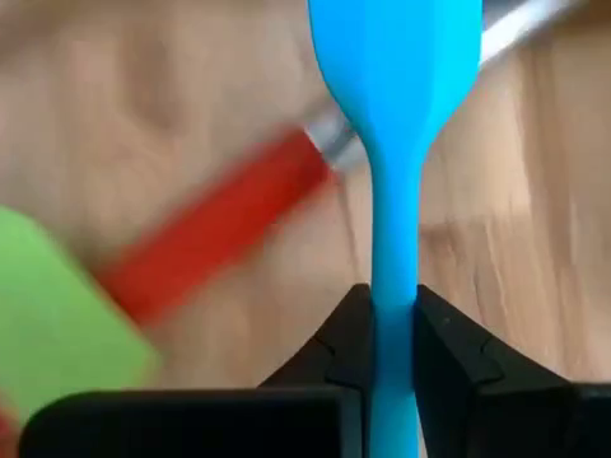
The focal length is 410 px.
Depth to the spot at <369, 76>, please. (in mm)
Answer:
approximately 91 millimetres
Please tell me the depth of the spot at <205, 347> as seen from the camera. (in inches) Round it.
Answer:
approximately 5 inches
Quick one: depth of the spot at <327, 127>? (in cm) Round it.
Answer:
approximately 14 centimetres
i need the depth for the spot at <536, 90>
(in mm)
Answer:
approximately 128 millimetres
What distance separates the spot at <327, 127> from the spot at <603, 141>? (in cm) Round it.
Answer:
approximately 9 centimetres
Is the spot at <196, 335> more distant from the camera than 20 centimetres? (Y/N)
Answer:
N
